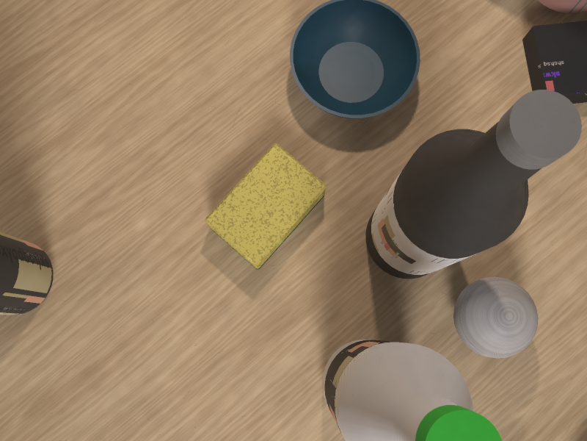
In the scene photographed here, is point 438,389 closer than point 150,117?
Yes

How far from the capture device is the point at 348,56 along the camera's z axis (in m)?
0.572

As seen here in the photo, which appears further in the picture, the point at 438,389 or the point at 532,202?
the point at 532,202

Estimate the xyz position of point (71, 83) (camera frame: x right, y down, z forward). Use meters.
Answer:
(-0.212, -0.131, 0.570)

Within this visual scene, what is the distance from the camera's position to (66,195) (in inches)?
21.65

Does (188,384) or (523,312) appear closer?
(523,312)

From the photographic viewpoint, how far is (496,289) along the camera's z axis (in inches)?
18.78

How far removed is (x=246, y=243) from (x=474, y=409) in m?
0.244

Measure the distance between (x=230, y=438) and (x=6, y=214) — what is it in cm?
28.6

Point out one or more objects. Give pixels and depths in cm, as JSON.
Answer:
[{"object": "bottle", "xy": [469, 187], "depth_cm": 31.1}, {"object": "sponge", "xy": [266, 206], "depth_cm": 51.3}]

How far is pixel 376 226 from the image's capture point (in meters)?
0.473

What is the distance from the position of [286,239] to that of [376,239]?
9.2cm

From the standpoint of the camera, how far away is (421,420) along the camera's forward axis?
24.6 centimetres

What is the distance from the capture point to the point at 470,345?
1.599 feet

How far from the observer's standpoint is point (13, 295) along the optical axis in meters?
0.469

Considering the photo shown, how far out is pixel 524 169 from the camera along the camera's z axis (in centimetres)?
26.5

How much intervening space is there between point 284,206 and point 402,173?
0.517ft

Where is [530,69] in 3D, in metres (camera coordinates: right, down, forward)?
(0.226, -0.143, 0.568)
